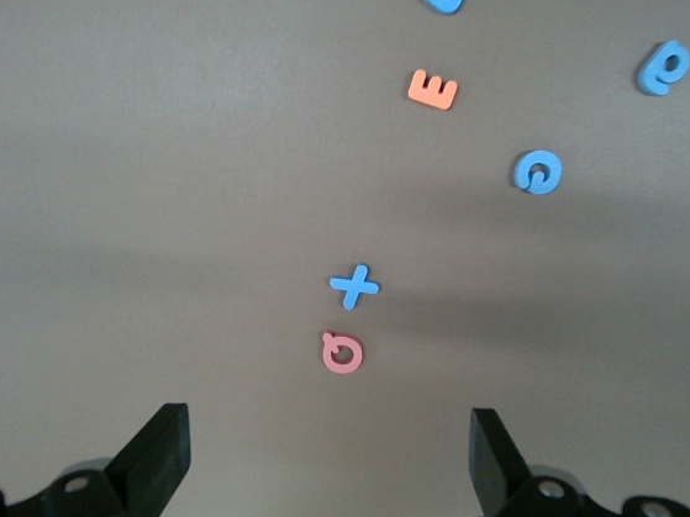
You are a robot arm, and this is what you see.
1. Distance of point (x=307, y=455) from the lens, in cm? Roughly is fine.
around 42 cm
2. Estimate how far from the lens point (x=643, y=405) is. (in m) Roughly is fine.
around 0.39 m
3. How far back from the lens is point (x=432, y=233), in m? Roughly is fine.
around 0.37 m
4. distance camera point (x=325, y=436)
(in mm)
around 419 mm
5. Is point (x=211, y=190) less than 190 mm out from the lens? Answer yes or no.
no
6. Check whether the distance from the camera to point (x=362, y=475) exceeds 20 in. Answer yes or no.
no
